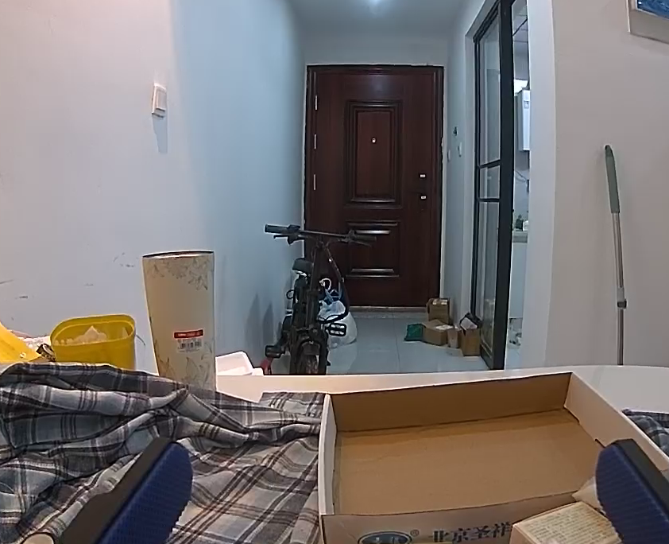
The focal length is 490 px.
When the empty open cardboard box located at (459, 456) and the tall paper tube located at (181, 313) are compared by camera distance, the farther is the tall paper tube.
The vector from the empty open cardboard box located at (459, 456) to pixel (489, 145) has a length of 2730 millimetres.
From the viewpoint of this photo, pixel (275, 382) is 592 millimetres away.
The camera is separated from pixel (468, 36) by 3057 millimetres.
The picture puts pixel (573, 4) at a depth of 1406 millimetres.
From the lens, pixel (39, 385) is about 346 millimetres away.
